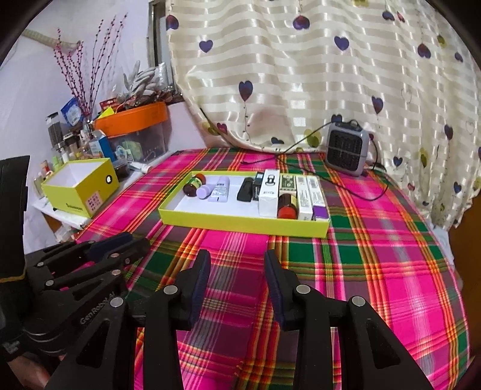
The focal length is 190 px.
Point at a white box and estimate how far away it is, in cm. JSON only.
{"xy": [269, 188], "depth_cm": 30.3}
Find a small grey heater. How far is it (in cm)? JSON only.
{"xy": [348, 141], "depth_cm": 39.1}
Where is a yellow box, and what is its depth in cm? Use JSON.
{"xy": [82, 184], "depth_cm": 31.3}
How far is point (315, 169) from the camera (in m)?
0.468
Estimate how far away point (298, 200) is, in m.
0.290
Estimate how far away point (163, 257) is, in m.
0.253
